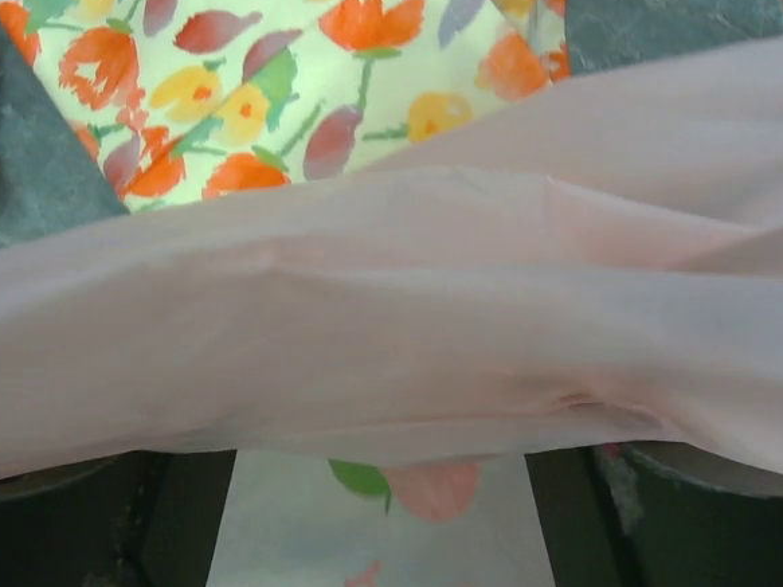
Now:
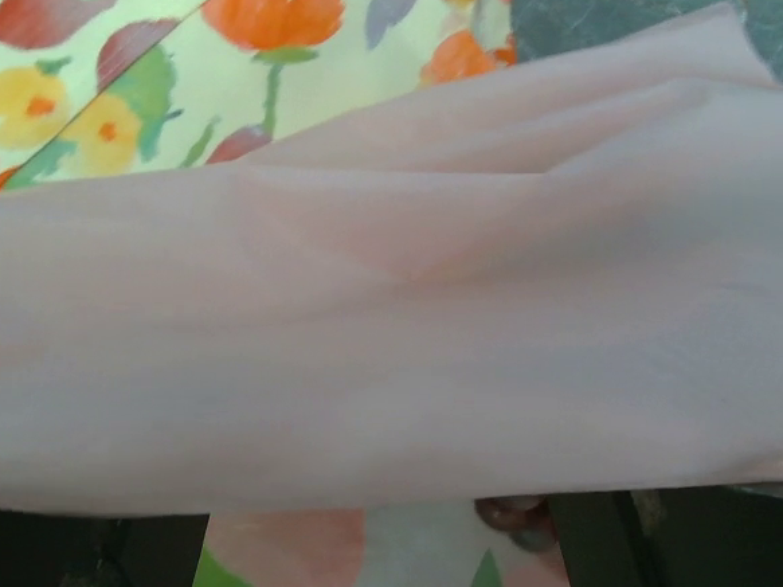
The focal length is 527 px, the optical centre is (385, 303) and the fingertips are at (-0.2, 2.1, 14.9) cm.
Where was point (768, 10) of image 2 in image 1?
out of view
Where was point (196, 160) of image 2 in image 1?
[307, 131]
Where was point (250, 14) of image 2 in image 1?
[353, 24]
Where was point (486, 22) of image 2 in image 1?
[542, 31]
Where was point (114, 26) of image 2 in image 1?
[258, 35]
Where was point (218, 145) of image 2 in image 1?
[323, 119]
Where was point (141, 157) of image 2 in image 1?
[268, 129]
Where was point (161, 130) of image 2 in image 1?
[283, 109]
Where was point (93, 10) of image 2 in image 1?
[244, 25]
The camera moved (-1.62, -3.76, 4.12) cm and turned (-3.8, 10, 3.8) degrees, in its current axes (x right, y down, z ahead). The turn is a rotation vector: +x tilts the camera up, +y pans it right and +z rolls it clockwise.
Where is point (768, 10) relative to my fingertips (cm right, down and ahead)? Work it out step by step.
Same point in image 1: out of view, so can't triangulate
Estimated depth ≈ 20.7 cm
Right of the camera ≈ 15.2 cm
Down from the camera ≈ -11.7 cm
Offset = (right, down, depth) - fingertips = (15.2, -11.7, 20.7) - (-0.2, 2.1, 14.9) = (15.4, -13.8, 5.8) cm
Would the fingertips close on that exact spot? no
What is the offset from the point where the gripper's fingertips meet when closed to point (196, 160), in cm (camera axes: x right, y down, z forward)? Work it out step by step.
Same point in image 1: (307, 131)
Lens distortion: small
With the camera's turn undone = (307, 131) rotated by (3.8, -10, -3.8) degrees = (193, 92)
Shift in y = 92 - 160 = -68 px
Pixels from centre = 92 - 303 = -211 px
Depth = (focal length * move down - pixels from centre * move ahead) / shift = (527 * (-3.76) - (-211) * 4.12) / (-68) = (-1981.52 - (-869.32)) / (-68) = -1112.2 / (-68) = 16.4 cm
Right of the camera = (x - centre x) * depth / focal length = (196 - 385) * 16.4 / 527 = -5.9 cm
Down from the camera = (y - centre y) * depth / focal length = (160 - 303) * 16.4 / 527 = -4.5 cm
Offset = (right, down, depth) - fingertips = (-5.9, -4.5, 16.4) - (-0.2, 2.1, 14.9) = (-5.7, -6.6, 1.5) cm
Would the fingertips close on that exact spot? no
